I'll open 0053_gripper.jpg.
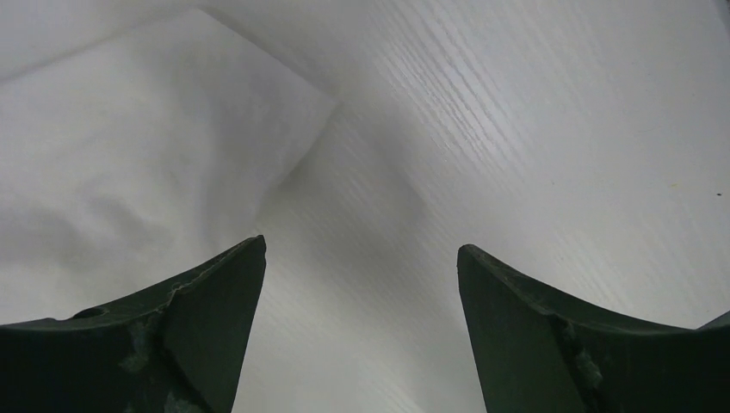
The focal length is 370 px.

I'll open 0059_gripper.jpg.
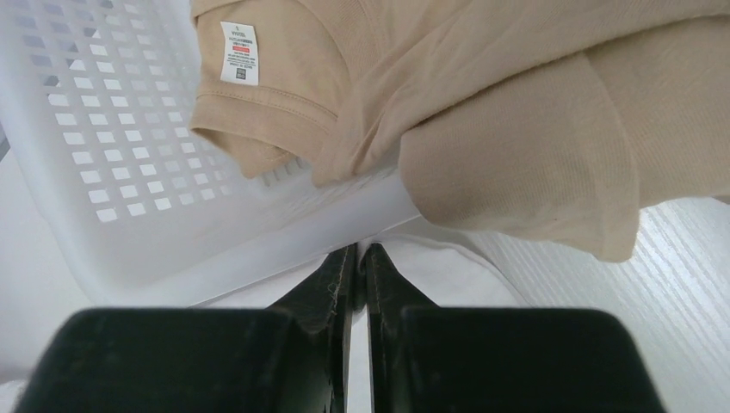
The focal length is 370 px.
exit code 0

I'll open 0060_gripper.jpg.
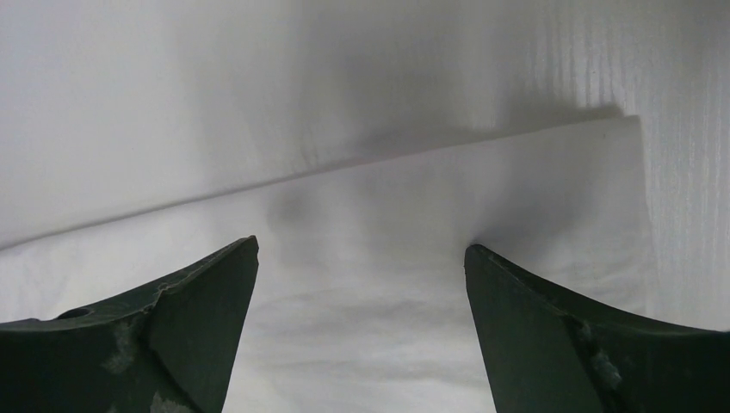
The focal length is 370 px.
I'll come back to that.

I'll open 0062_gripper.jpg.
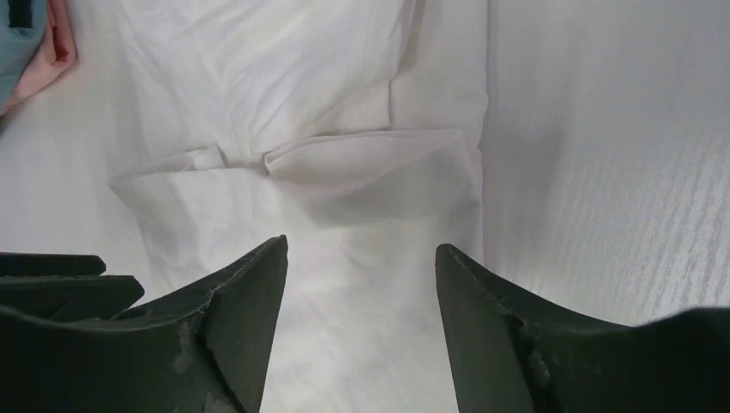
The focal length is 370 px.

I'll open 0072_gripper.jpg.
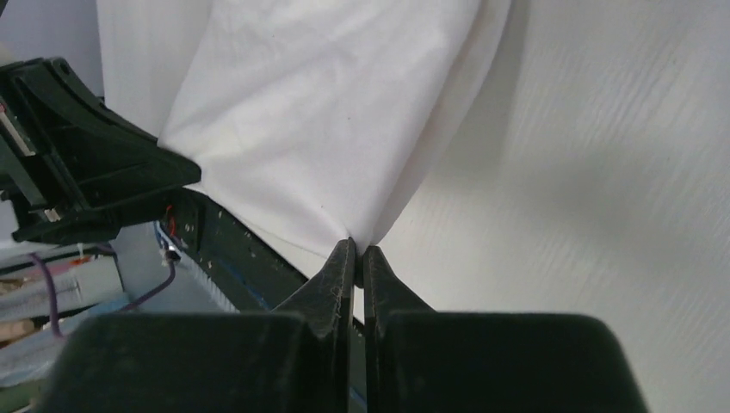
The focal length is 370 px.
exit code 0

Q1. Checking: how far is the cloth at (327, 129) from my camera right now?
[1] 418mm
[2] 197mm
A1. [2] 197mm

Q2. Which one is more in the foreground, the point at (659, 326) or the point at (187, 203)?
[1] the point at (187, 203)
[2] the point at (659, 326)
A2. [2] the point at (659, 326)

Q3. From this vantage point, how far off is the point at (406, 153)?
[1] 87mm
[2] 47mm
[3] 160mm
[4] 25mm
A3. [3] 160mm

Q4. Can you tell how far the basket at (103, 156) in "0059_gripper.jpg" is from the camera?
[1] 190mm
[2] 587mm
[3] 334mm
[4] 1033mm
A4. [1] 190mm

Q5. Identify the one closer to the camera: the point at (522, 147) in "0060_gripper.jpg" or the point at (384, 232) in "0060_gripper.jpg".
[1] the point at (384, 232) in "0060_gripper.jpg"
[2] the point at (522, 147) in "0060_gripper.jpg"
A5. [2] the point at (522, 147) in "0060_gripper.jpg"

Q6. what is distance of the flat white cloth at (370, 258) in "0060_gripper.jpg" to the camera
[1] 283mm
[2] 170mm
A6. [2] 170mm

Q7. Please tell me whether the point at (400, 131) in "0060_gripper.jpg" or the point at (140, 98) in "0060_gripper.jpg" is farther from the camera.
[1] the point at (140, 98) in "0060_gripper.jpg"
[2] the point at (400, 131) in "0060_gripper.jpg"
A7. [1] the point at (140, 98) in "0060_gripper.jpg"

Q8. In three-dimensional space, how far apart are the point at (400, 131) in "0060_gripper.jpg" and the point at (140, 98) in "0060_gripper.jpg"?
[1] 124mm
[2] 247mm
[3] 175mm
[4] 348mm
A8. [1] 124mm

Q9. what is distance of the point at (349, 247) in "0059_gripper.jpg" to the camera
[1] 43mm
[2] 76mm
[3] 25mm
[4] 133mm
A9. [4] 133mm

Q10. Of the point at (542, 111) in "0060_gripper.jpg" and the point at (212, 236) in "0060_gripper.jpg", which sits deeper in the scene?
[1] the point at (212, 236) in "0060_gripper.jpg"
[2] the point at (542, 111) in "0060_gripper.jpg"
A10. [1] the point at (212, 236) in "0060_gripper.jpg"

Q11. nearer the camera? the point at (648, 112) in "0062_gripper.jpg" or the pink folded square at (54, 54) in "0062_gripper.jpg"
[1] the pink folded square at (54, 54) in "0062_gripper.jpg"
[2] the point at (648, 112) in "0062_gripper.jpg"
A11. [2] the point at (648, 112) in "0062_gripper.jpg"

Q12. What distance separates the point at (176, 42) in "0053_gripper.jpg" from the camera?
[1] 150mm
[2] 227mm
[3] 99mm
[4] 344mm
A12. [1] 150mm

